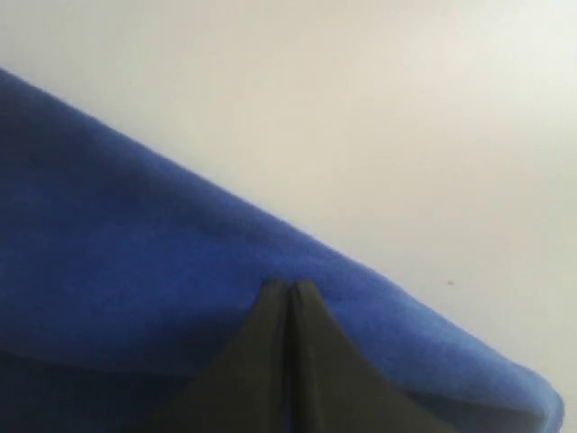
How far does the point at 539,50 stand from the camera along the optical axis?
0.182 metres

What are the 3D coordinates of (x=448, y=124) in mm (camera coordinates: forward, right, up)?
(173, 62, 28)

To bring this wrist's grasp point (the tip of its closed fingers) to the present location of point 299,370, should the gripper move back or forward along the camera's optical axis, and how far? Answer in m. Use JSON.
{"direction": "back", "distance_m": 0.040}

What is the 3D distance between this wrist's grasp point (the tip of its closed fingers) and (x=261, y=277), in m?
0.024

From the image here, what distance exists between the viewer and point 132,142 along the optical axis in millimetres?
141

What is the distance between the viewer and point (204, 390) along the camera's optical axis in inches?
2.69

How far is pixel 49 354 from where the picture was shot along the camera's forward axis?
0.126 metres

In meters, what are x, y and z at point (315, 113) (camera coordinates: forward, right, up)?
(0.160, 0.010, 0.030)

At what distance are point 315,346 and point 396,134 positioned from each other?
10.5 centimetres

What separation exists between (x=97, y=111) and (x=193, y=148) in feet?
0.104

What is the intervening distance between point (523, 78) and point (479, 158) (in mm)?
38

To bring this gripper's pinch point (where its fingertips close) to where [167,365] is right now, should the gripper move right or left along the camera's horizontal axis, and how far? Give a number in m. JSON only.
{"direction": "left", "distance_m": 0.035}

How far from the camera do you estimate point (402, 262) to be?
16.8 cm

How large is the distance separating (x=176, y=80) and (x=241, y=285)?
0.232 feet

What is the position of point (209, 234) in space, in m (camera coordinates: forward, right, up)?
(0.141, -0.025, -0.012)

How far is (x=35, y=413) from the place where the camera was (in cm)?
12.5

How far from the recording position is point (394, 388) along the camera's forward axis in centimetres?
7.2

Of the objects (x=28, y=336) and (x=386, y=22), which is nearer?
(x=28, y=336)

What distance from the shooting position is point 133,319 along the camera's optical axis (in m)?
0.132

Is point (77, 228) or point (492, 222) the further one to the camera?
point (492, 222)

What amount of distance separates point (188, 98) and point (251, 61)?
0.026 metres

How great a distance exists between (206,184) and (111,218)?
0.030 metres

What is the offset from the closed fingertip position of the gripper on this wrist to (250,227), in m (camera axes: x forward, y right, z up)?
(0.025, -0.012, 0.022)

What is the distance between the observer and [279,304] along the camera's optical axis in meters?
0.100

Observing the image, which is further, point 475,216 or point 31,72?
point 475,216
